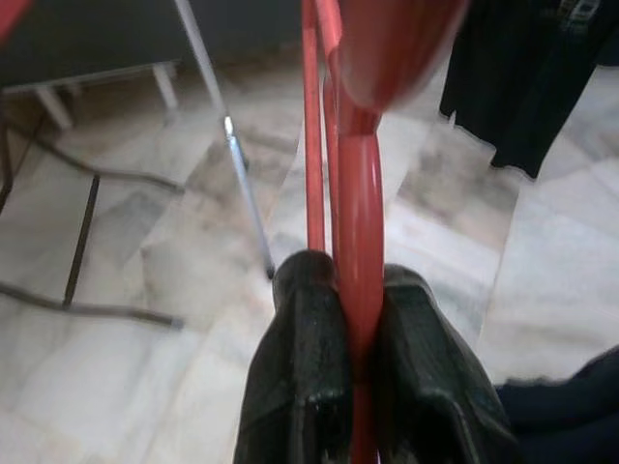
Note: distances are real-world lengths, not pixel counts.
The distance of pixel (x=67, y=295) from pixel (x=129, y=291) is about 14.5 cm.
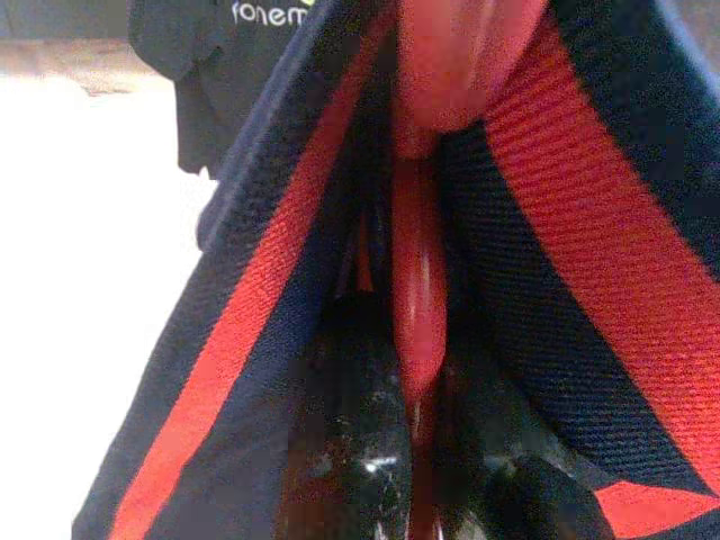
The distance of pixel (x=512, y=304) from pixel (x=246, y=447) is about 5.3 cm.
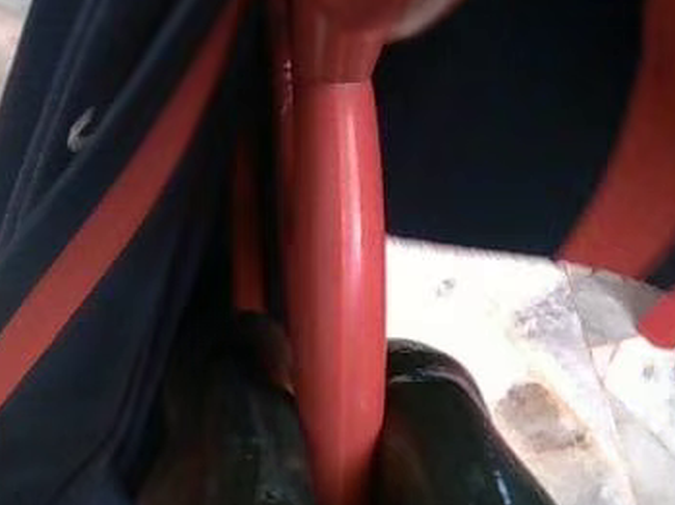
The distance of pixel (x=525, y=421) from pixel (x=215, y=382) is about 97.2 cm.
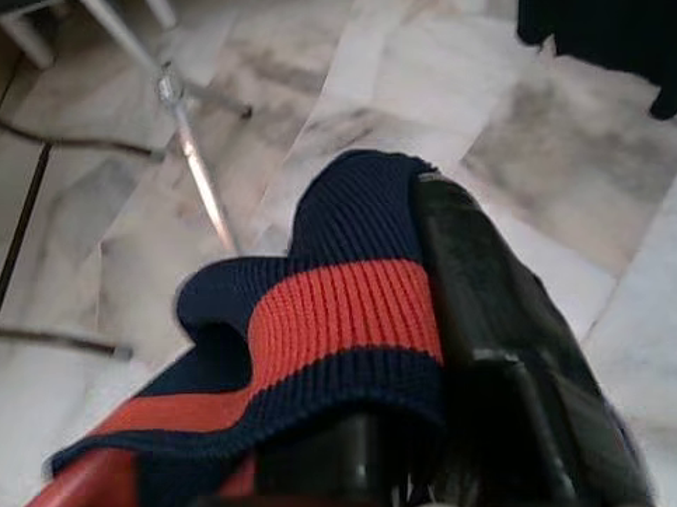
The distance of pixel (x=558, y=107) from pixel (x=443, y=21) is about 33.5 cm.
